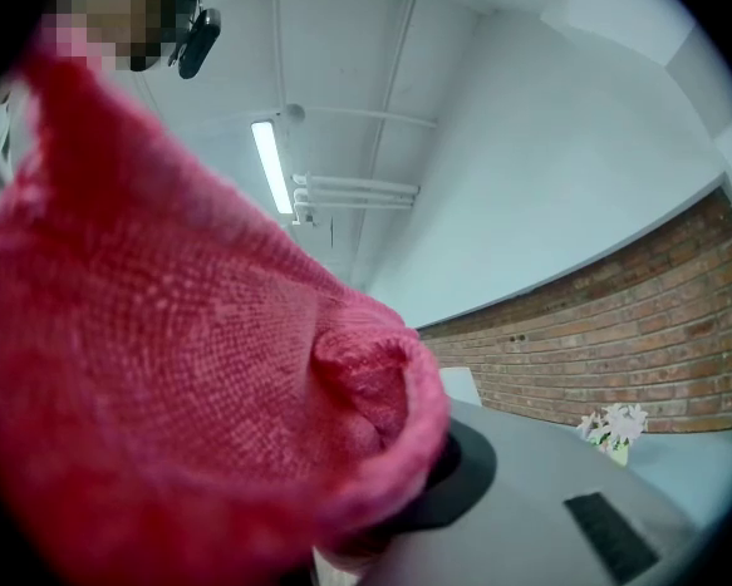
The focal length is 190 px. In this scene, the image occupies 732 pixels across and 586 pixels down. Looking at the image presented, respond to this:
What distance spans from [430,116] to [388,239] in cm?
185.8

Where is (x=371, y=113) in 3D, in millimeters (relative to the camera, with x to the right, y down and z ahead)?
(36, -1559, 1265)

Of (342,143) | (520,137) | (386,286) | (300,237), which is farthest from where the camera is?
(386,286)

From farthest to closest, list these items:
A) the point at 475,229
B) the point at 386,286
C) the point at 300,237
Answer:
1. the point at 386,286
2. the point at 300,237
3. the point at 475,229

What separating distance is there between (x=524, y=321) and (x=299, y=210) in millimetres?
2351

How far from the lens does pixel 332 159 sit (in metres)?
1.857

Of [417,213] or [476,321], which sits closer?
[476,321]

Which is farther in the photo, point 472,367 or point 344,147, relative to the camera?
point 344,147

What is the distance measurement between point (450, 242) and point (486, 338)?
0.744 meters

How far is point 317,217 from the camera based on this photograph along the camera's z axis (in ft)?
7.984

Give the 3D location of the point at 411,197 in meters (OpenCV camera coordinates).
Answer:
(0.509, -1.080, 1.965)

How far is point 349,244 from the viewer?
3365 millimetres

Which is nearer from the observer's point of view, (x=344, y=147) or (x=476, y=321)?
(x=476, y=321)

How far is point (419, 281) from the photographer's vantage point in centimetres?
187.8

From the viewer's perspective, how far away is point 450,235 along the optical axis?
134.1 centimetres

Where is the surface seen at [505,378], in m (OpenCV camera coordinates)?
(0.837, 0.522, 0.932)

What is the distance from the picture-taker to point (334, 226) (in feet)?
9.535

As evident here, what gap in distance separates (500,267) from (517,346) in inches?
18.21

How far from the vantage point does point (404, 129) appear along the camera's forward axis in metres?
1.462

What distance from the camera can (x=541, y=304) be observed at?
2.424 feet

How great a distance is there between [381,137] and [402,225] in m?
1.099

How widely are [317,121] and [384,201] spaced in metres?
1.107

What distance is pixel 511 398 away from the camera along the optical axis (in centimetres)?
85.4
